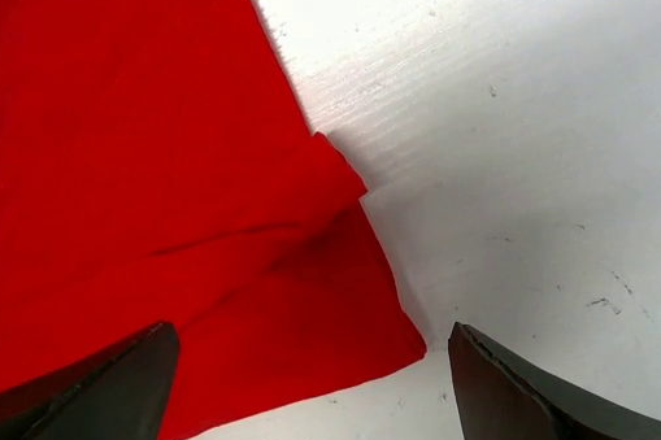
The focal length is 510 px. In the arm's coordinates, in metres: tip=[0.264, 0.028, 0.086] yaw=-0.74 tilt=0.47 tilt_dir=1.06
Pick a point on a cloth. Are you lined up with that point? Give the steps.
Cloth: pixel (124, 170)
Spot straight below the gripper: (340, 244)
Offset right in the image: about -0.092 m
Offset up in the image: about 0.028 m
Image right, in the arm's axes = (cos(yaw), sin(yaw)) = (cos(-0.74), sin(-0.74)) = (0.738, -0.674)
Image up, in the arm's axes = (-sin(yaw), cos(yaw)) = (0.674, 0.738)
Move = offset right * image right + offset up * image up = -0.092 * (0.738, -0.674) + 0.028 * (0.674, 0.738) = (-0.049, 0.083) m
Target = tip + move = (0.264, 0.028) + (-0.049, 0.083) = (0.215, 0.111) m
Length of the move = sqrt((-0.049)^2 + 0.083^2) = 0.096 m
Lined up (within 0.02 m)? 0.096 >= 0.02, so no
